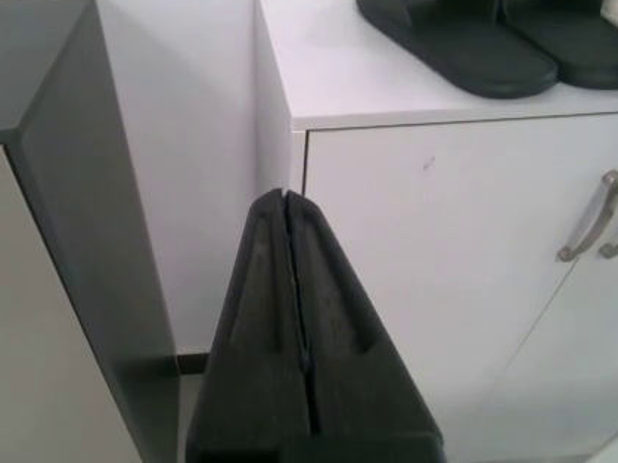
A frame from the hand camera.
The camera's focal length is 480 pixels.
(1) Check which of the point at (115, 162) and the point at (455, 188) is farther from the camera.
Solution: the point at (115, 162)
(2) If I'm looking through this camera, how far away is the point at (177, 332), in cm? Round it. Spell it out.
Solution: eighty-three centimetres
(3) How far does the camera sit from the point at (115, 359), in cm? Round it. Spell it out.
Solution: forty-five centimetres
(4) How much distance lies between the point at (573, 254) and the point at (455, 188), point to point, in cm? Round it. Spell it out.
Solution: thirteen centimetres
